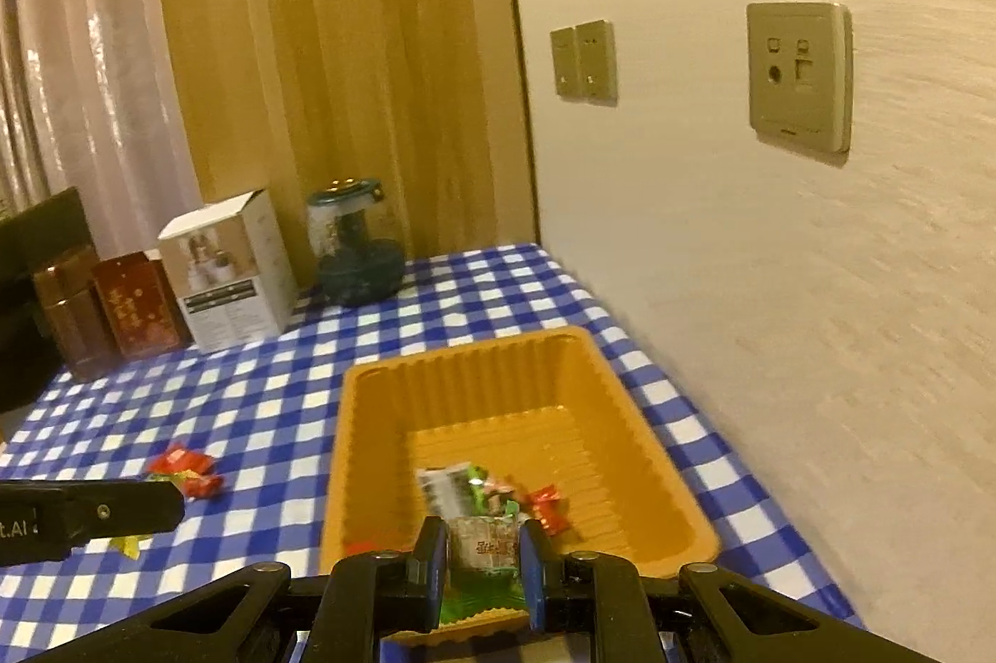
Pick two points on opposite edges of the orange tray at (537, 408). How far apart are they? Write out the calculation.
Physical size ≈ 22.5 cm
Edge pixels: (334, 448), (665, 452)
Size in the image = √((665 - 334)² + (452 - 448)²) = 331 px
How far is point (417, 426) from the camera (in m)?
0.478
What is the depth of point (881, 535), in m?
0.242
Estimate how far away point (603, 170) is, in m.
0.537
